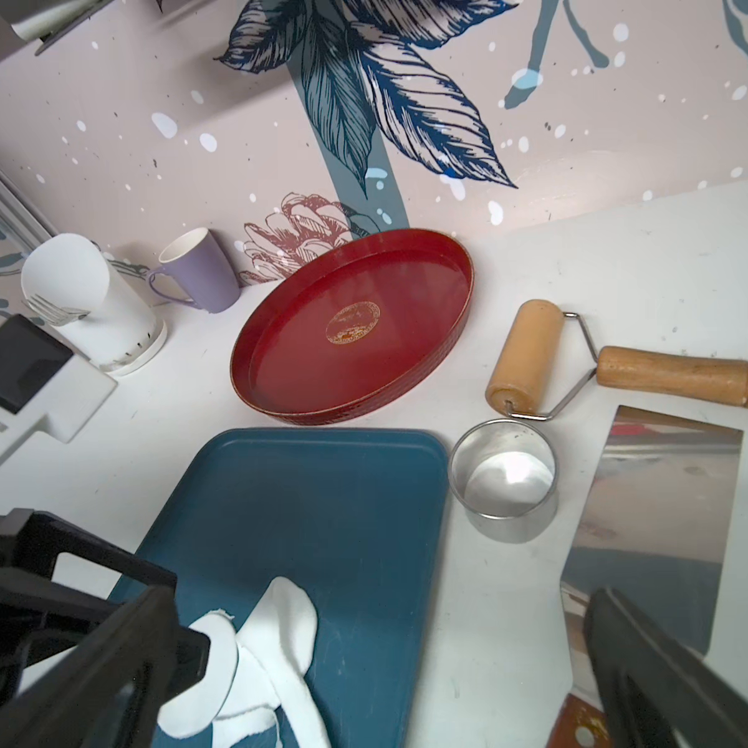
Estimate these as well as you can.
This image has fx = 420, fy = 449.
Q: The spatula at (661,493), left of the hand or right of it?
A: That's right.
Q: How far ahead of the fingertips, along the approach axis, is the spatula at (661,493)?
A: Something like 13.9 centimeters.
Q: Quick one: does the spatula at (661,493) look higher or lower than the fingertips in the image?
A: In the image, the spatula at (661,493) appears higher than the fingertips.
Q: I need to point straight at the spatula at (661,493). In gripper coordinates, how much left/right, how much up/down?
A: The gripper should go 17.2 centimeters right and 9.2 centimeters down.
